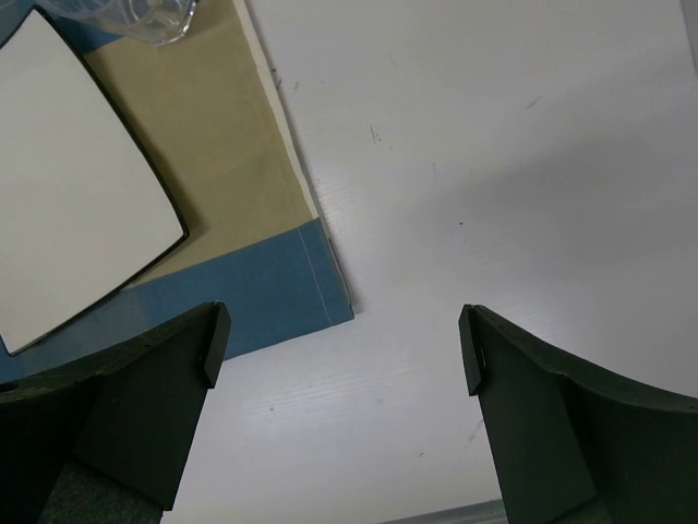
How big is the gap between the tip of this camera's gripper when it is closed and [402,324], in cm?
21.8

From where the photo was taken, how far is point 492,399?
0.122 meters

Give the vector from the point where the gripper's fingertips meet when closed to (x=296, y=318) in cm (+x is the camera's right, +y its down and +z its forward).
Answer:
(-4.7, 3.1, 21.1)

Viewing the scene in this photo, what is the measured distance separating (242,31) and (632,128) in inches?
12.05

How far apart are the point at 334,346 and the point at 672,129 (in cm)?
31.0

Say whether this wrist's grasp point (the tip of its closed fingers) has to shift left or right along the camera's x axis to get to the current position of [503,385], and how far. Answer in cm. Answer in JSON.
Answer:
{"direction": "right", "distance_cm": 4.4}

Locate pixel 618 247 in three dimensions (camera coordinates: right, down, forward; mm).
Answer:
(202, -9, 330)

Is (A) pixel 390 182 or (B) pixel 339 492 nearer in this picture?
(A) pixel 390 182

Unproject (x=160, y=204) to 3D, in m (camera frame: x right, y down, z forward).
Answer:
(-0.163, -0.045, 0.351)

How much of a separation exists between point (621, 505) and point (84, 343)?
1.444ft

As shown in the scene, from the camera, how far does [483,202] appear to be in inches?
13.22

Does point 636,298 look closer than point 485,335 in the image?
No

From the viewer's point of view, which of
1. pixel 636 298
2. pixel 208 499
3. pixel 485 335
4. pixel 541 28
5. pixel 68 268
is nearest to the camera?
pixel 485 335

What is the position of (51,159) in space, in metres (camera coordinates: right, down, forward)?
(-0.261, -0.084, 0.360)

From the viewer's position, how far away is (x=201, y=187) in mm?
356

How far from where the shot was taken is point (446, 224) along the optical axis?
342 mm

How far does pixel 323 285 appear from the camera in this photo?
35.3cm

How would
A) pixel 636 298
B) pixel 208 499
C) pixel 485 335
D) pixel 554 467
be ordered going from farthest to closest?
pixel 208 499, pixel 636 298, pixel 485 335, pixel 554 467

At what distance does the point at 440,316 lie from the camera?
35.5 centimetres

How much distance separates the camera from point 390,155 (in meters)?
0.338

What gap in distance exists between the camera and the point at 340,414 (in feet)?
1.250

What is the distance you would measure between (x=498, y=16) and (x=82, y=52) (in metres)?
0.335

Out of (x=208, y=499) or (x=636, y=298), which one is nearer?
(x=636, y=298)

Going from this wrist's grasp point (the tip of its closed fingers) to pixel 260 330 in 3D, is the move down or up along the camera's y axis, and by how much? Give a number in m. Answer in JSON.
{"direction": "down", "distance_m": 0.042}

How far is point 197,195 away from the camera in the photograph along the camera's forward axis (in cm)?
35.8

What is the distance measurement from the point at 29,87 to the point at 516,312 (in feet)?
1.445

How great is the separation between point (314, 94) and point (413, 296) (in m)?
0.180
